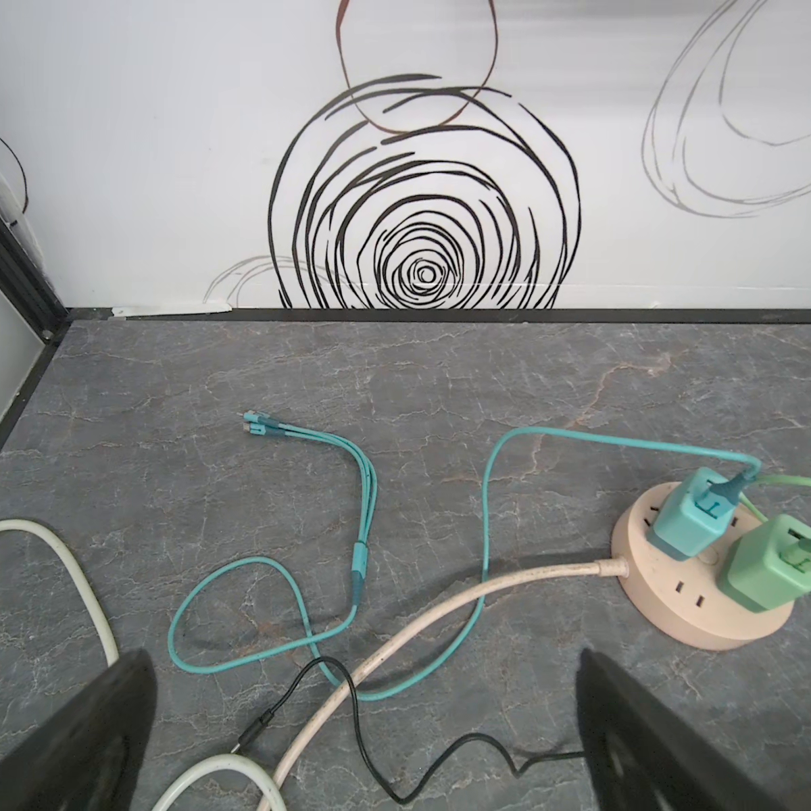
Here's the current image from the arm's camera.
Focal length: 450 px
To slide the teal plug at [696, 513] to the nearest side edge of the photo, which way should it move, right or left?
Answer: right
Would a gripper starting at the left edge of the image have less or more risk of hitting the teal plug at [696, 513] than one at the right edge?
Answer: less
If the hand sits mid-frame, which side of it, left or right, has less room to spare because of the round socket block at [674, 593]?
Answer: right
